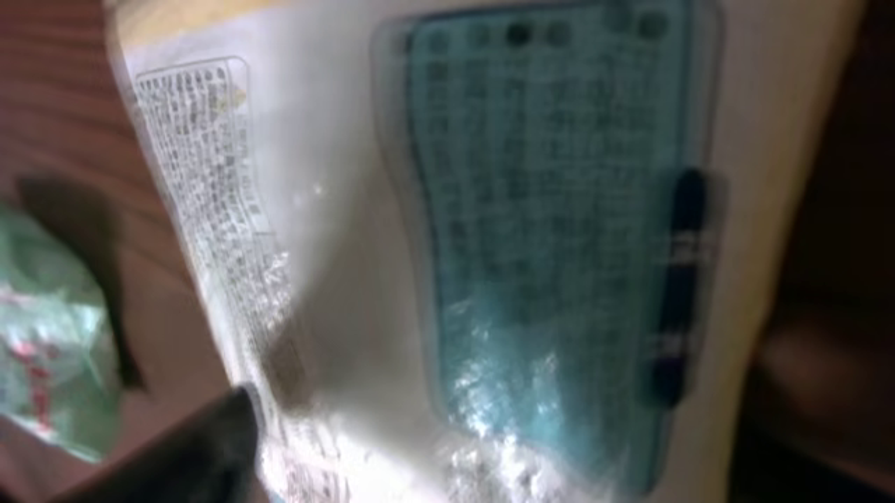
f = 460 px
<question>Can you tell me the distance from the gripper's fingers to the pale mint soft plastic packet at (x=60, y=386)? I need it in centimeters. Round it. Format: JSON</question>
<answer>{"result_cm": 20}</answer>
